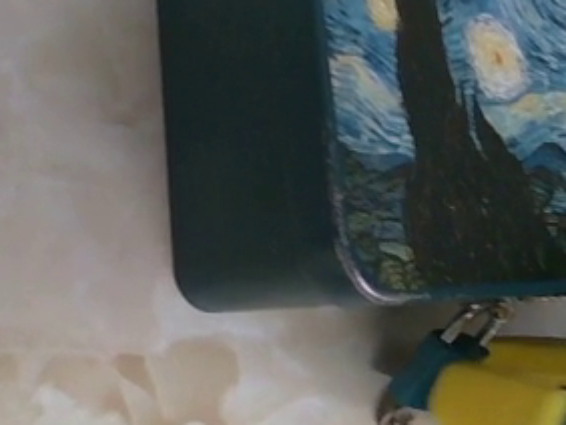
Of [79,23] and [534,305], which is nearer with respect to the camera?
[79,23]

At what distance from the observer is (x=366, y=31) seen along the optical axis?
0.600 feet

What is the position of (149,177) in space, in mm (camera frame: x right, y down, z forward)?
(-39, -10, 226)

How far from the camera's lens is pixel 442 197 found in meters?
0.187

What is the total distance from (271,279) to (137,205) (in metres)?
0.058

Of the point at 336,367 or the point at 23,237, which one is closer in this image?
the point at 23,237

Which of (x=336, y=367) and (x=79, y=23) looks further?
(x=336, y=367)

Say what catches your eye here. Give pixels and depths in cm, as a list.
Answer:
- box (482, 53): 20.7 cm
- padlock (418, 379): 24.7 cm

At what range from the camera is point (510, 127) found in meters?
0.208

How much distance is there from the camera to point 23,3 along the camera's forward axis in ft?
0.692

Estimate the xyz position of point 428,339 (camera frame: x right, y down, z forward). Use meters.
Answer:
(0.045, 0.039, 0.256)

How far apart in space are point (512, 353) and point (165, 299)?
11.5cm

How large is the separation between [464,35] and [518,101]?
0.078 ft

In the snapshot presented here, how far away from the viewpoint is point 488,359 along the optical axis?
262 millimetres

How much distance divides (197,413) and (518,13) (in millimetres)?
142

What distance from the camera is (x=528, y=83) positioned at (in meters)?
0.216

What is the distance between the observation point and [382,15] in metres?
0.187

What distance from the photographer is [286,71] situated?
18.3 cm
